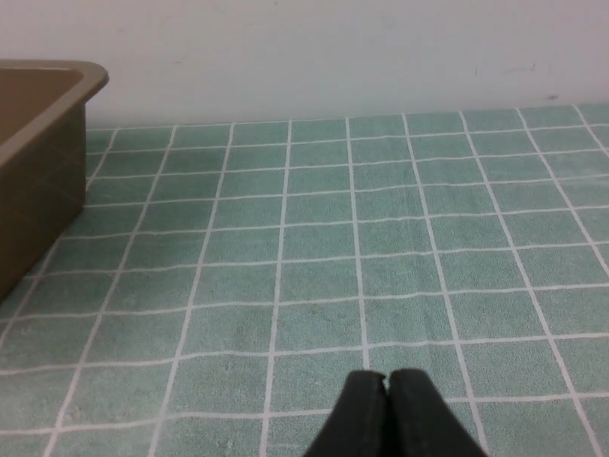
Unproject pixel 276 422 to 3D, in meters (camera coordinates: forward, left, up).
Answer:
(0.303, 0.012, -0.087)

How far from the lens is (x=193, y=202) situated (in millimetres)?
466

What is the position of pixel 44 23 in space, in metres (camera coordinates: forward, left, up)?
(0.537, 0.194, 0.154)

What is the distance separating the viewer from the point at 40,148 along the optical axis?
0.394 metres

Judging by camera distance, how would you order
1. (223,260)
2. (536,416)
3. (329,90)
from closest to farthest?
(536,416), (223,260), (329,90)

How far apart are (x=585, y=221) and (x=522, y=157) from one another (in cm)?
8.6

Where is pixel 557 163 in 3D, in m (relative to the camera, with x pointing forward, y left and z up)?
(0.464, -0.176, 0.046)

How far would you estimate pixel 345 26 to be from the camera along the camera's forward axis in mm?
528

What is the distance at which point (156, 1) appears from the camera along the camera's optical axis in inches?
20.51

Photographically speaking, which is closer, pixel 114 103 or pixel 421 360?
pixel 421 360

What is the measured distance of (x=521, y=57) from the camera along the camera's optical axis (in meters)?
0.537

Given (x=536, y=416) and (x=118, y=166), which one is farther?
(x=118, y=166)

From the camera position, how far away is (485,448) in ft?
0.910

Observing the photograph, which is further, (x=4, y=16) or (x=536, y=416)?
(x=4, y=16)

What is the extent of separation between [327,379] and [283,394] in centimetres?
2.2

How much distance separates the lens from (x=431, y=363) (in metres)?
0.320

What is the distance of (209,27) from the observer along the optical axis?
0.532 metres

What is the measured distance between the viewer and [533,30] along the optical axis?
1.719ft

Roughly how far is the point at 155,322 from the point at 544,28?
369 mm

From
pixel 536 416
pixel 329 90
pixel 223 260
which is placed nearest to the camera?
pixel 536 416

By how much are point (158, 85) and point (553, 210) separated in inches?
12.91

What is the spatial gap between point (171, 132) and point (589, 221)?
0.329 m

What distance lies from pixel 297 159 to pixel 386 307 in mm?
179
